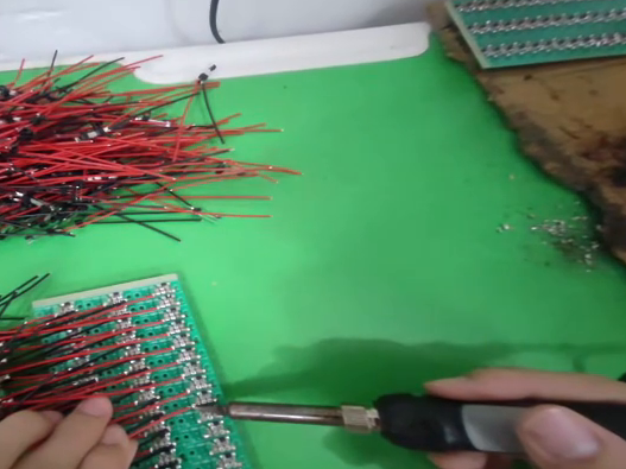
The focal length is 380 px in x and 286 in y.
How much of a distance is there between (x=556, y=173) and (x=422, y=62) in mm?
119

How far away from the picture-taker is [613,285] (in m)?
0.270

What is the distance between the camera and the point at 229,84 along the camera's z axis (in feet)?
0.792

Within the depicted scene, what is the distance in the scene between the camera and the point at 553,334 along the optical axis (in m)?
0.245

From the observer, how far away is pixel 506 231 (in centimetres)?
26.0

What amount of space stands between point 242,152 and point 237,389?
0.165m

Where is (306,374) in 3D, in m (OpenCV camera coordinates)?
(-0.003, 0.086, 0.186)

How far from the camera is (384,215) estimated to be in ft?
0.782

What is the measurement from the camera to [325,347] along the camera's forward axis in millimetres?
196

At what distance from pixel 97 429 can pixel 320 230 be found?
0.161 metres

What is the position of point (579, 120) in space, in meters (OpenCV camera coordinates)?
(0.137, -0.085, 0.306)

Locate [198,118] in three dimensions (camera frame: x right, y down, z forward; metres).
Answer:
(-0.065, -0.091, 0.222)

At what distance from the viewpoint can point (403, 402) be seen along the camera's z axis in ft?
0.503

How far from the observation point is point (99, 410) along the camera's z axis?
123 millimetres

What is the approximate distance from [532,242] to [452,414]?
0.489 ft

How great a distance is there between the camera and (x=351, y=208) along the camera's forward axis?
0.767 feet
